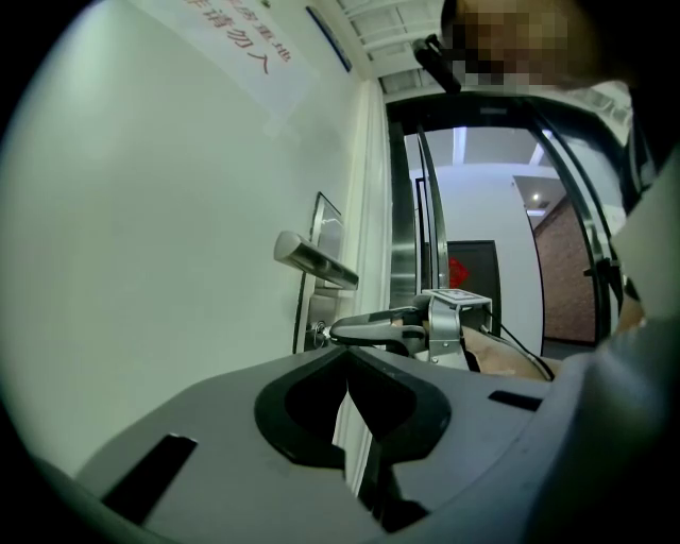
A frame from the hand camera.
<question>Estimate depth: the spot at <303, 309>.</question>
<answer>19.3 centimeters</answer>
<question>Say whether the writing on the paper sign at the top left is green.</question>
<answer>No, it's reddish.</answer>
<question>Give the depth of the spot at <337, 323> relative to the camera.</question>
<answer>19.3 centimeters</answer>
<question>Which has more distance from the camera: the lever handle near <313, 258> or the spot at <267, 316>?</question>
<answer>The spot at <267, 316></answer>
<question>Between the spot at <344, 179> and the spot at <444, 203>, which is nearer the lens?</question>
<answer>The spot at <344, 179></answer>
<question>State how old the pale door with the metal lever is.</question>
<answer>The photo can't show the door's age.</answer>
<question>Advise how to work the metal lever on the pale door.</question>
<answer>Grip it and press down gently.</answer>
